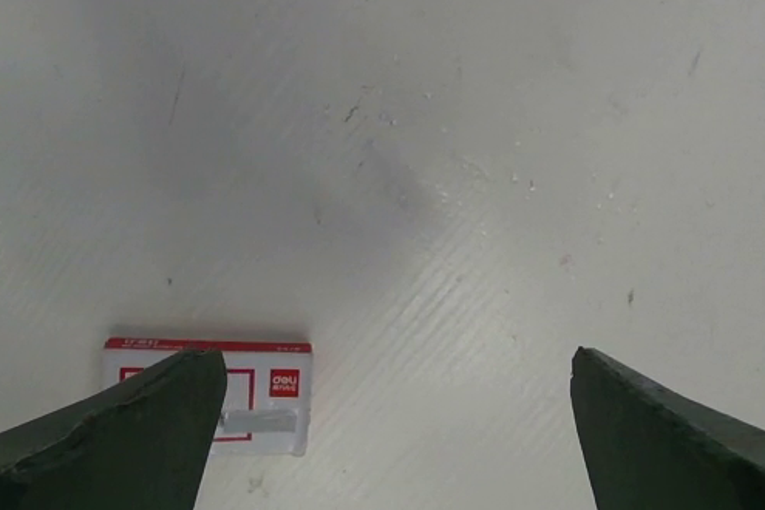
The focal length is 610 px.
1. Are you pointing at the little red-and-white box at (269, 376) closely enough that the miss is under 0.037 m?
No.
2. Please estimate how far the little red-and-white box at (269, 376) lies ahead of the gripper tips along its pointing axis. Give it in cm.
2.7 cm from the fingertips.
